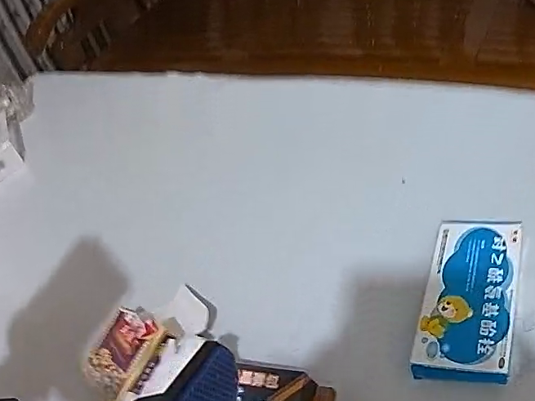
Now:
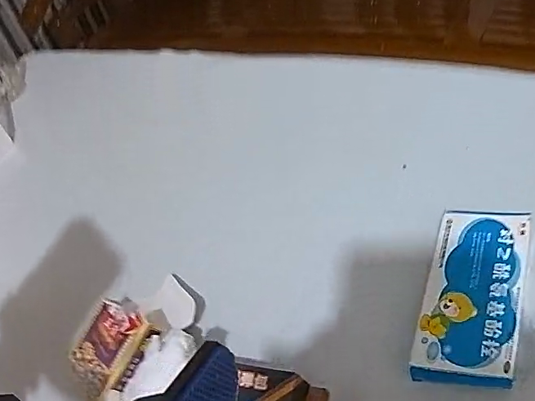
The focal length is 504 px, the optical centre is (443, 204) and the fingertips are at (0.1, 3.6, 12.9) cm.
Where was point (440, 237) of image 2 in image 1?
[437, 245]
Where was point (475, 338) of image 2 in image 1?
[472, 337]
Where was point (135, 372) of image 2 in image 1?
[151, 375]
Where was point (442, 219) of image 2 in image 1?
[439, 229]
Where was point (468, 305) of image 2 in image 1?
[465, 307]
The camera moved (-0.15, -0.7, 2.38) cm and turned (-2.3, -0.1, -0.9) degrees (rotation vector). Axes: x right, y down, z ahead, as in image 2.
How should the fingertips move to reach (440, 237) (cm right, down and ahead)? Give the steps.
Match in image 1: (437, 245)
Lens distortion: small
Without the rotation = (437, 245) rotated by (2.3, 0.1, 0.9) degrees = (437, 225)
Parallax in y = 225 - 237 = -12 px
Pixels from centre = 225 - 204 = 21 px
Depth = (focal length * move down - pixels from centre * move ahead) / parallax = (504 * (-0.7) - 21 * 2.38) / (-12) = (-352.8 - 49.98) / (-12) = -402.78 / (-12) = 33.6 cm
Right of the camera = (x - centre x) * depth / focal length = (440 - 443) * 33.6 / 504 = -0.2 cm
Down from the camera = (y - centre y) * depth / focal length = (237 - 204) * 33.6 / 504 = 2.2 cm
From the fingertips = (right, down, depth) - fingertips = (-0.2, 2.2, 33.6) - (0.1, 3.6, 12.9) = (-0.3, -1.4, 20.7) cm
Between the fingers? no
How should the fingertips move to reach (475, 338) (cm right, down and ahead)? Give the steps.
Match in image 1: (472, 337)
Lens distortion: small
Without the rotation = (472, 337) rotated by (2.3, 0.1, 0.9) degrees = (471, 316)
Parallax in y = 316 - 338 = -22 px
Pixels from centre = 316 - 204 = 112 px
Depth = (focal length * move down - pixels from centre * move ahead) / parallax = (504 * (-0.7) - 112 * 2.38) / (-22) = (-352.8 - 266.56) / (-22) = -619.36 / (-22) = 28.2 cm
Right of the camera ~ 1.8 cm
Down from the camera ~ 7.7 cm
From the fingertips = (right, down, depth) - fingertips = (1.8, 7.7, 28.2) - (0.1, 3.6, 12.9) = (1.7, 4.1, 15.3) cm
Between the fingers? no
